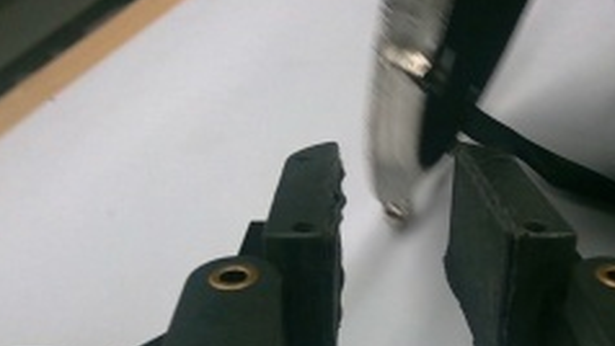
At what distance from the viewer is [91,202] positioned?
26.6cm

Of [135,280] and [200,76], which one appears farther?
[200,76]

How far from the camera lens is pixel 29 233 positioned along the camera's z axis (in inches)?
10.39

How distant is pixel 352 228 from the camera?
204 millimetres

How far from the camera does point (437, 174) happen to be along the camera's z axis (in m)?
0.21

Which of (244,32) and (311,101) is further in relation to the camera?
(244,32)

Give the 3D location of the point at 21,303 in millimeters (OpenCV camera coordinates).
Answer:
(-113, 52, 231)

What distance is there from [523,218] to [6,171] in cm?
29.9

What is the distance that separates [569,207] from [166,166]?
0.579 ft

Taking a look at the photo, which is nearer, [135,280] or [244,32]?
[135,280]

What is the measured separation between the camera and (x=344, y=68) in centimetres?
28.2

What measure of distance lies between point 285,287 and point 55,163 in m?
0.25

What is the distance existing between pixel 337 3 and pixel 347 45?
4.9 centimetres

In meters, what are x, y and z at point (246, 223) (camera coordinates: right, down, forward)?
(-0.023, 0.020, 0.223)

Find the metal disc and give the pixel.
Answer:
(409, 50)

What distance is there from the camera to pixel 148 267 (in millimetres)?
223

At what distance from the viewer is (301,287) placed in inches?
3.23

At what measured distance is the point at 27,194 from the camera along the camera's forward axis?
288mm
